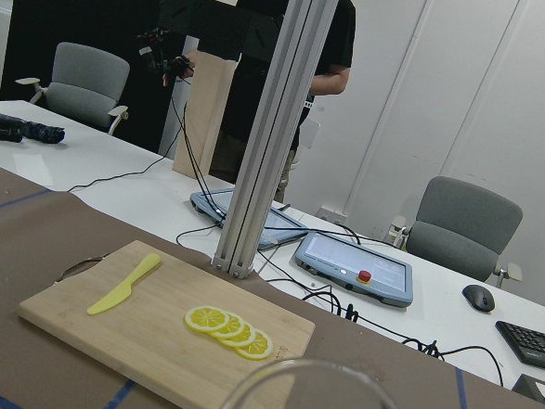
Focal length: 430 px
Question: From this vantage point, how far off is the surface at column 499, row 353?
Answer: Depth: 97.2 cm.

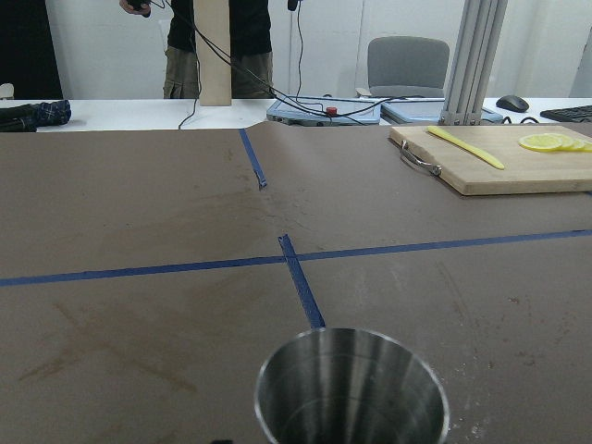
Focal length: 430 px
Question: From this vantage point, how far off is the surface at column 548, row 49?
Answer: Depth: 240.9 cm.

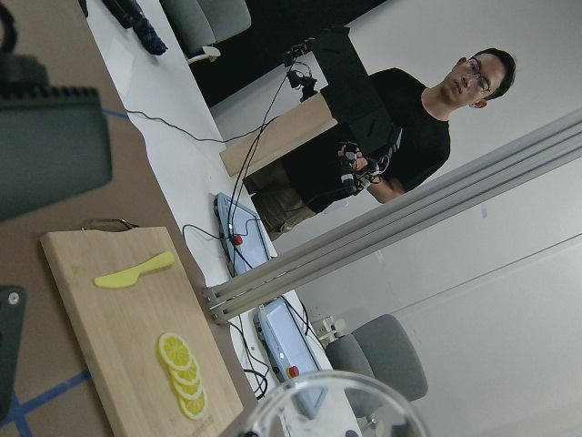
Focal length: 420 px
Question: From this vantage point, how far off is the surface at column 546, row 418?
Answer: Depth: 236.0 cm.

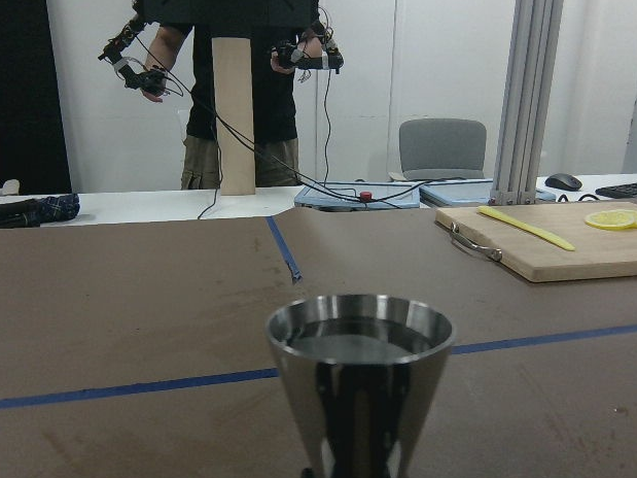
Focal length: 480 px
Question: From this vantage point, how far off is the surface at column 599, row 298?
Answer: Depth: 45.2 cm.

